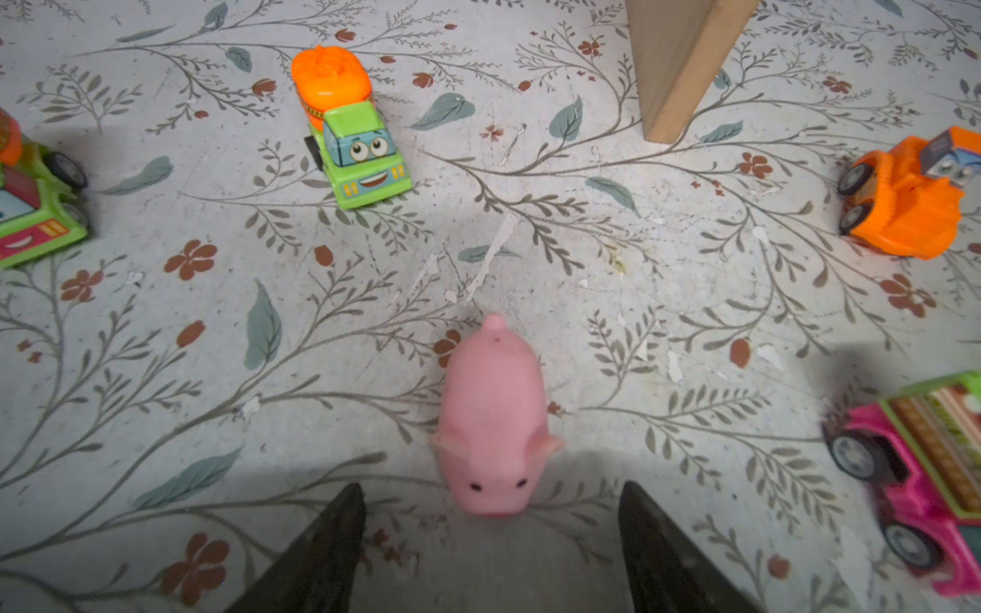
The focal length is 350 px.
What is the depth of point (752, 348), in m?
0.125
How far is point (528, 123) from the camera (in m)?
0.167
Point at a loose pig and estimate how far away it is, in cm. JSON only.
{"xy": [490, 419], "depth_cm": 8.6}
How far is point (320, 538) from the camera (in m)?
0.073
